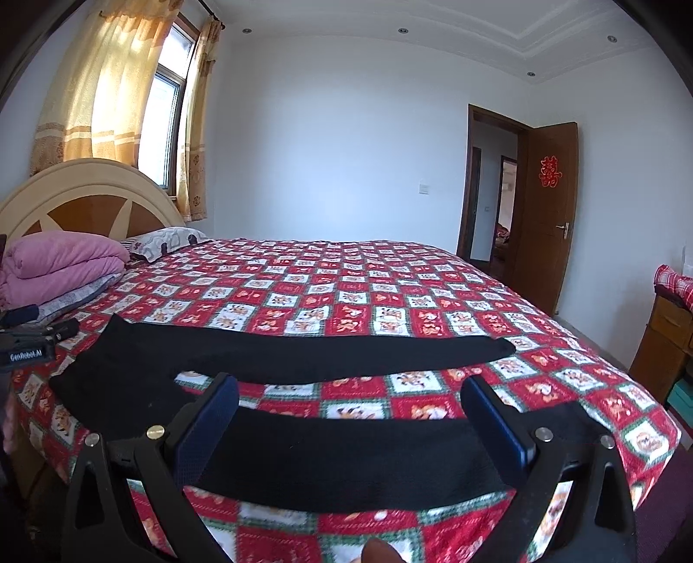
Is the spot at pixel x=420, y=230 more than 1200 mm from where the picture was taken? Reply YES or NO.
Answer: YES
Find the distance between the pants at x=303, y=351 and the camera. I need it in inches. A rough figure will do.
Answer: 17
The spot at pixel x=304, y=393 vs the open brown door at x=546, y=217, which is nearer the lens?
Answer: spot at pixel x=304, y=393
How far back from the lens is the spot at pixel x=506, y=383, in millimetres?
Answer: 341
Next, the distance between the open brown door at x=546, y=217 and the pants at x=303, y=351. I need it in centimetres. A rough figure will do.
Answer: 270
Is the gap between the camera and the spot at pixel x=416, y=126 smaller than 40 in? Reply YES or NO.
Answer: NO
